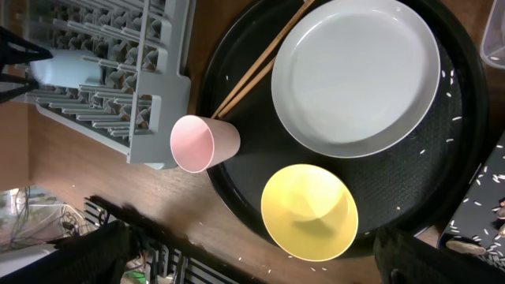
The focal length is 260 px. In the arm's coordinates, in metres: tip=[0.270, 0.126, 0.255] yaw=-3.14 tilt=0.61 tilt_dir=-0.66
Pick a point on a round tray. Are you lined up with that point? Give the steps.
Round tray: at (405, 181)
Going straight down, the gripper lands at: (348, 159)
Error right in the image ≈ 0.062 m
Error up in the image ≈ -0.025 m
Image right, in the arm's axes = (cos(yaw), sin(yaw)) = (cos(-3.14), sin(-3.14)) = (-1.000, -0.002)
Image up, in the arm's axes = (-sin(yaw), cos(yaw)) = (0.002, -1.000)
Move = error right * image right + error up * image up = 0.062 * (-1.000, -0.002) + (-0.025) * (0.002, -1.000) = (-0.062, 0.025) m
New position = tip + move = (0.270, 0.126) + (-0.062, 0.025) = (0.208, 0.151) m
Length of the move = sqrt((-0.062)^2 + 0.025^2) = 0.067 m
Lined up (within 0.02 m)? 0.067 >= 0.02, so no
